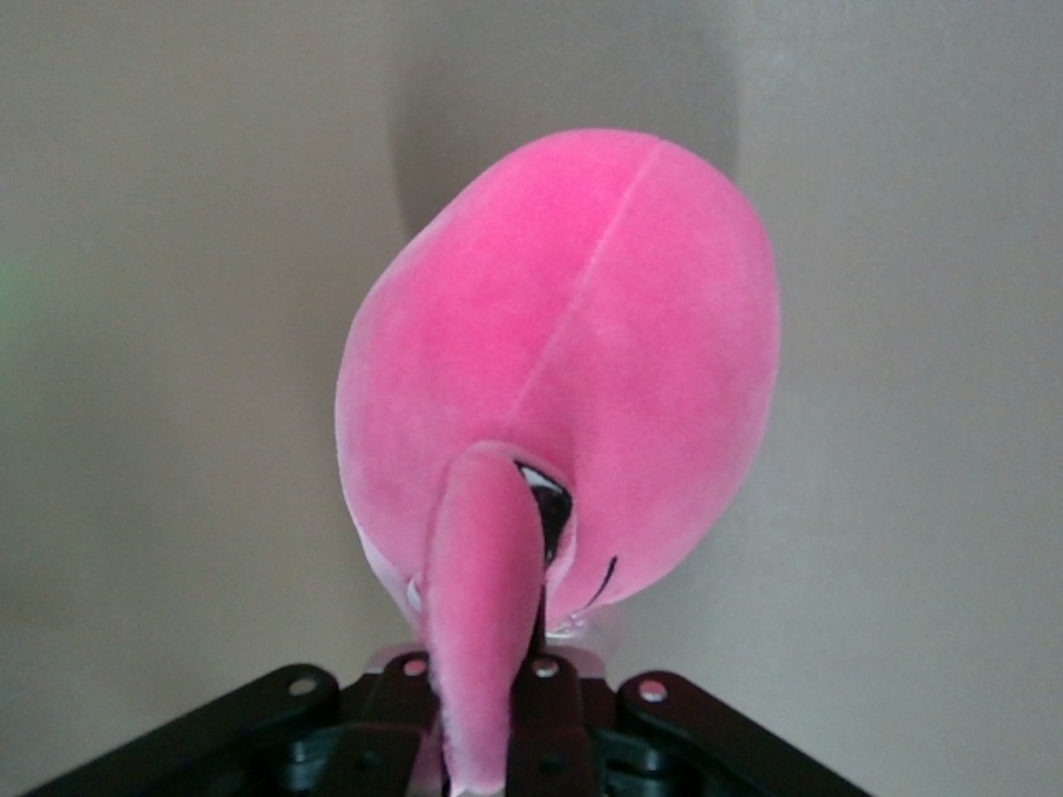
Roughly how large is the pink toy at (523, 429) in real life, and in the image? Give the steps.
Physical span ≈ 14.8 cm
Opposite edges: (391, 593), (725, 180)
Span in pixels = √((725 − 391)² + (593 − 180)²) = 531 px
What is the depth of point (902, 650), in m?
0.335
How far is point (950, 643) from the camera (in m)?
0.327
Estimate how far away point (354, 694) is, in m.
0.120
